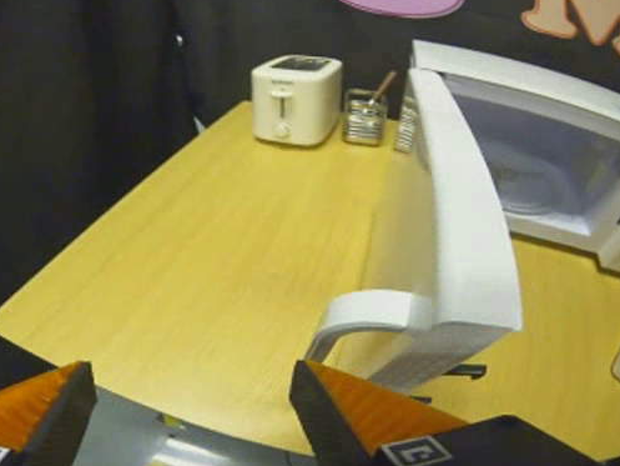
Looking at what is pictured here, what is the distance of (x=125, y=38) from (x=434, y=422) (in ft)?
2.618

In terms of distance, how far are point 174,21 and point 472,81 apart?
66.3 cm

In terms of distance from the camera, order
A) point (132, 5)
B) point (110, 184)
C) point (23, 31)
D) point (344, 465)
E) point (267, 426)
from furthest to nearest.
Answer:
point (110, 184) → point (132, 5) → point (23, 31) → point (267, 426) → point (344, 465)

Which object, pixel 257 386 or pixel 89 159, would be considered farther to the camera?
pixel 89 159

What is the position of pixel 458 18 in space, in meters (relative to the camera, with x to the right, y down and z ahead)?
(0.313, -0.436, 0.610)

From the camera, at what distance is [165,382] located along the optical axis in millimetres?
295

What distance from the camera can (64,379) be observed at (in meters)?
0.106

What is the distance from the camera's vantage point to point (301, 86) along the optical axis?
23.29 inches

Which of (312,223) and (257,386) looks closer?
(257,386)

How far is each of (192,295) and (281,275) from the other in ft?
0.311

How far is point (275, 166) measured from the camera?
0.598m

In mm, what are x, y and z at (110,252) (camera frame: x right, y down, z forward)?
(-221, 26, 404)

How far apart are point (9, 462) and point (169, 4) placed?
898 millimetres

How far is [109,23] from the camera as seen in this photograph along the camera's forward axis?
56.3 centimetres

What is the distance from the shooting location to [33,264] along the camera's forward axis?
604mm

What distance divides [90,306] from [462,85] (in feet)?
1.554

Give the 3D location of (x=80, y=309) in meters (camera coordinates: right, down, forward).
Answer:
(-0.220, 0.088, 0.335)

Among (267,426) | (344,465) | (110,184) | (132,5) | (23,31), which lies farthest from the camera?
(110,184)

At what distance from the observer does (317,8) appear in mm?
682

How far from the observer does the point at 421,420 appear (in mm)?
106

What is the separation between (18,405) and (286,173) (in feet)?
1.741

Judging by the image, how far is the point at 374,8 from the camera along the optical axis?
650 mm

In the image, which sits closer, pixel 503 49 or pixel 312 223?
pixel 312 223
